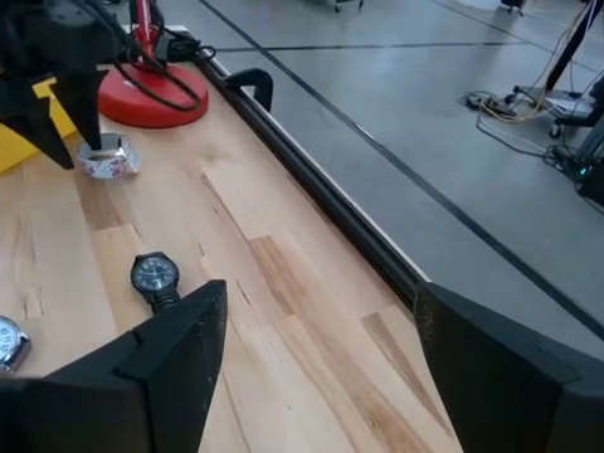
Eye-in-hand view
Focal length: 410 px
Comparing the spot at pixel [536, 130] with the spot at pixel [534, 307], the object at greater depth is the spot at pixel [536, 130].
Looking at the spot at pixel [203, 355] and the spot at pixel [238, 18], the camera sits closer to the spot at pixel [203, 355].
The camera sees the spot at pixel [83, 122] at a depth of 398 mm.
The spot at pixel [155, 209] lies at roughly 395 mm from the camera.
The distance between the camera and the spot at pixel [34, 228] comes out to 348 mm.
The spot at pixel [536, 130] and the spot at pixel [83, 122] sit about 3317 mm from each other.
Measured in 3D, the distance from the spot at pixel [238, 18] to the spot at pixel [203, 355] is 4219 mm.
